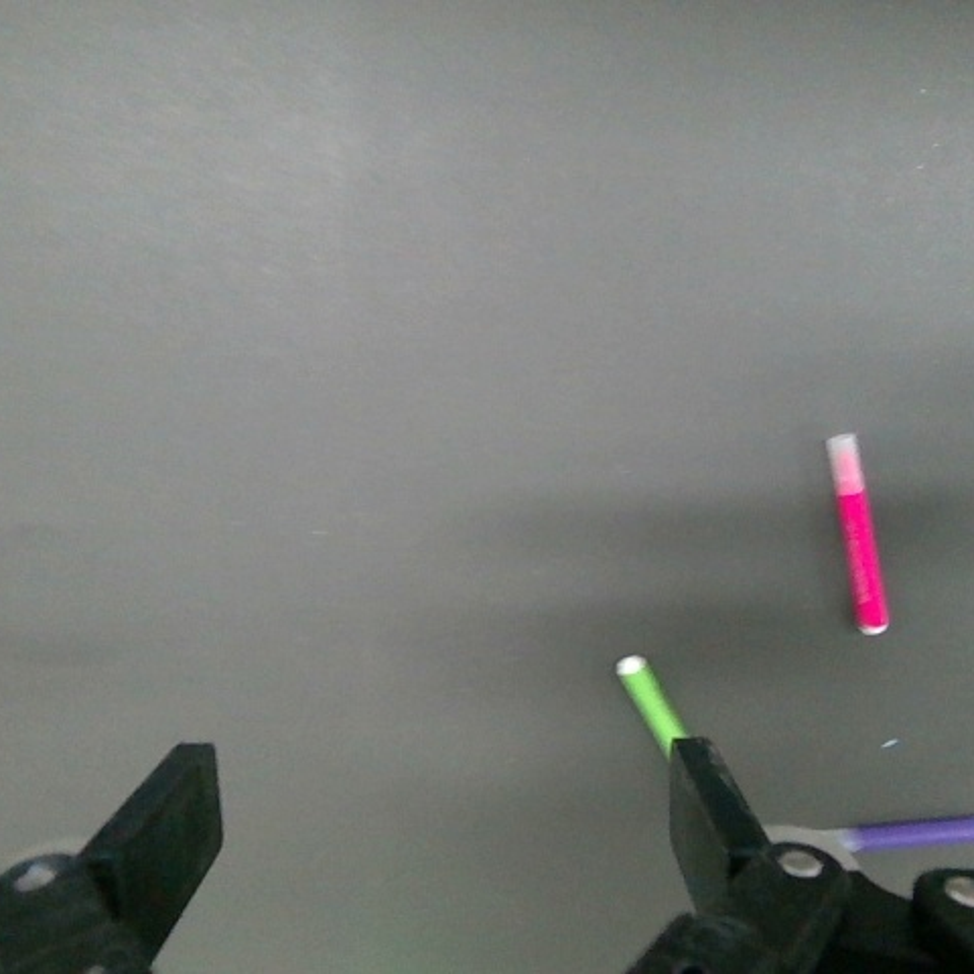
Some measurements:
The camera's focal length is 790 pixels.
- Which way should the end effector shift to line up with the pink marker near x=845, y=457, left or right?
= right
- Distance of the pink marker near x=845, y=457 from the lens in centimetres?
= 47.9
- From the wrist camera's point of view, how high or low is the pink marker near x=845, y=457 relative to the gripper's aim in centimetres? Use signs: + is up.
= 5.8
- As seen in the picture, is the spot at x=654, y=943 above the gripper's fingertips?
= no
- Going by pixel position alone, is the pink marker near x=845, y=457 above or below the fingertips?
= above
